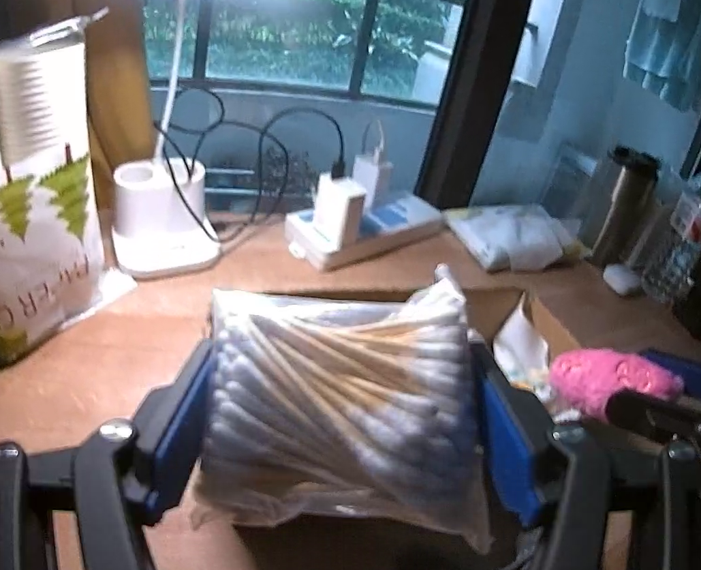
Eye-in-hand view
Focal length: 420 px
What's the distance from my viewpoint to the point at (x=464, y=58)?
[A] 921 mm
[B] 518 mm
[B] 518 mm
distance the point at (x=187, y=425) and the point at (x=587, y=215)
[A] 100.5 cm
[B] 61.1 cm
[B] 61.1 cm
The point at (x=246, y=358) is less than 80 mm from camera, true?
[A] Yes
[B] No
[B] No
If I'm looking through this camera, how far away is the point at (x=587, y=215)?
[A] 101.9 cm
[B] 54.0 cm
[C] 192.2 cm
[B] 54.0 cm
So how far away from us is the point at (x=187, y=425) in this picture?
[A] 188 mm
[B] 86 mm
[B] 86 mm
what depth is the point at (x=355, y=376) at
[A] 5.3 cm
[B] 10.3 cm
[B] 10.3 cm
